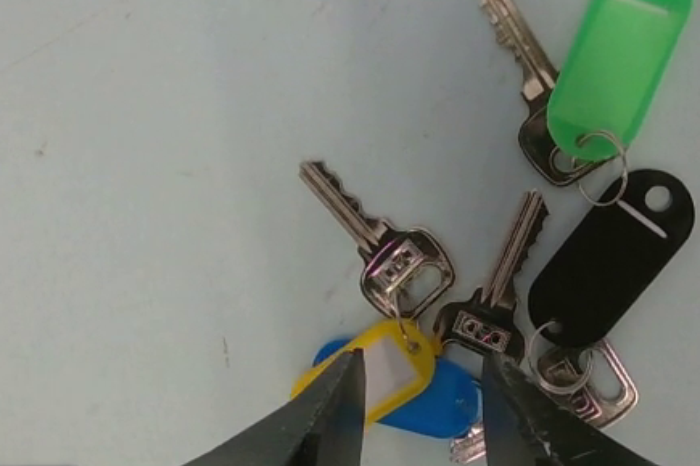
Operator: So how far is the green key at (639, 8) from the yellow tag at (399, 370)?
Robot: 10.8 centimeters.
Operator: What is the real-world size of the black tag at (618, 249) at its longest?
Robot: 5.0 centimeters.
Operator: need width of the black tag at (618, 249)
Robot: 2.2 centimeters.
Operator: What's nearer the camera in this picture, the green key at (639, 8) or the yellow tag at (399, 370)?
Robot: The green key.
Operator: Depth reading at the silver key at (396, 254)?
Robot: 17.2 centimeters.
